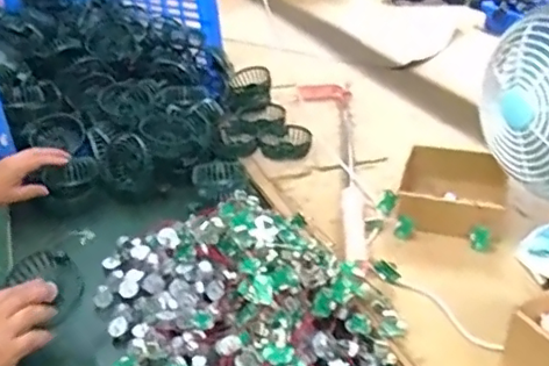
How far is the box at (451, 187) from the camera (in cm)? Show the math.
Edges: (398, 192), (507, 192)
Actual span ≈ 15.1 cm
Apparent span = 507 - 398 = 109 px
Focal length ≈ 650 px
Depth = focal length * actual span / apparent span = 650 * 15.1 / 109 = 90.0 cm
